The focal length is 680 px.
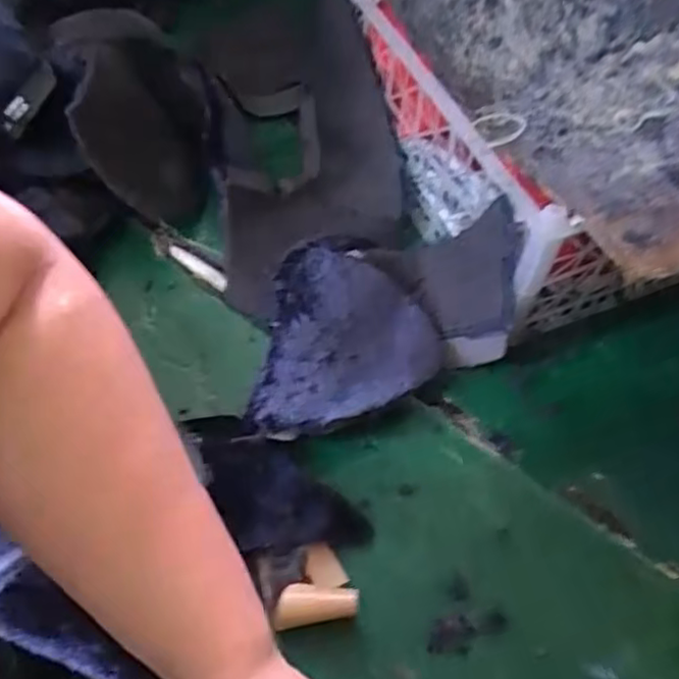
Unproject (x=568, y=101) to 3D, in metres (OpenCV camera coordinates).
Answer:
(0.214, -0.222, 0.631)

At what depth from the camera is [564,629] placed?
1.677 ft

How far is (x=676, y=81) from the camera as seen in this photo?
2.044ft

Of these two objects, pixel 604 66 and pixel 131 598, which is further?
pixel 604 66

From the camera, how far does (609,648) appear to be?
50.5 centimetres

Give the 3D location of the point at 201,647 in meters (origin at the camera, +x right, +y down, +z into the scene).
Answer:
(-0.058, 0.128, 0.282)

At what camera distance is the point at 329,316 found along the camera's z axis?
2.048ft

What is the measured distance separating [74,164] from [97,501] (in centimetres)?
49.3

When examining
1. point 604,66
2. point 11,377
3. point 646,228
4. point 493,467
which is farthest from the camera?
point 604,66

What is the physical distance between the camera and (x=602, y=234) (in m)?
0.512

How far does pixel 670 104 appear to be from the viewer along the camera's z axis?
0.604 m

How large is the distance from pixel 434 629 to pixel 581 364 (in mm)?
284

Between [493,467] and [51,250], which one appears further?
[493,467]

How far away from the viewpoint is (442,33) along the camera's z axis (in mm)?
701

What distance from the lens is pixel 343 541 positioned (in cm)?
54.8

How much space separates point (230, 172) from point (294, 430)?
0.294 meters

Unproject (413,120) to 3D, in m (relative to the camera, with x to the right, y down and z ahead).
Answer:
(0.076, -0.226, 0.698)

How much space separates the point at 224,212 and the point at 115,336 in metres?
0.443

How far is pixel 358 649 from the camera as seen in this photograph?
1.663 ft

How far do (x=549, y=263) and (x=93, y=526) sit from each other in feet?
1.371

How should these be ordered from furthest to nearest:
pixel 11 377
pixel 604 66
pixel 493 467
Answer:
pixel 604 66 > pixel 493 467 > pixel 11 377

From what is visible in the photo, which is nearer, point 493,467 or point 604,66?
point 493,467

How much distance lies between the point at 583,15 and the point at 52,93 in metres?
0.536
